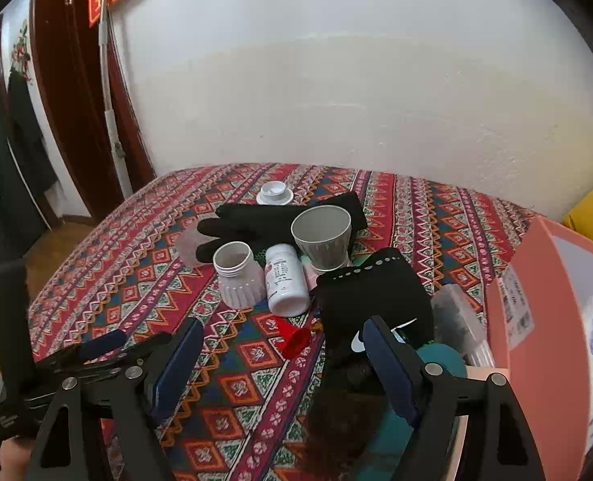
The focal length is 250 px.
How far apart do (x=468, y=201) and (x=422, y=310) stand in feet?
1.132

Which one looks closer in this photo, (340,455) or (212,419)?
(340,455)

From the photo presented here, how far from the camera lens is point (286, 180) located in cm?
52.1

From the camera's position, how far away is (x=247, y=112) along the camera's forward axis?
23.94 inches

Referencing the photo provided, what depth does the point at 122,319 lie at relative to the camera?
0.280 m

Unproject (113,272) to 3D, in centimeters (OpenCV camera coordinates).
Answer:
(-32.5, 5.2, 35.6)

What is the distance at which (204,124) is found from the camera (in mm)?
674

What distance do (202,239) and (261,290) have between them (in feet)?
0.504

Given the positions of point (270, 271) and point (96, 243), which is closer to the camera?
point (270, 271)

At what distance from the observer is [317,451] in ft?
0.504

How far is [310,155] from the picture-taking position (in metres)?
0.631

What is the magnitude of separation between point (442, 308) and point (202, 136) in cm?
76.8

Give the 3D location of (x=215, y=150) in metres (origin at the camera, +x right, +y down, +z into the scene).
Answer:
(-0.250, -0.285, 0.724)

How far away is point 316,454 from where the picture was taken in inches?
6.02

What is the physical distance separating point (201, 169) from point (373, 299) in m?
0.596

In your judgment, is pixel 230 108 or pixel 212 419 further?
pixel 230 108

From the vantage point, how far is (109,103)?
584mm
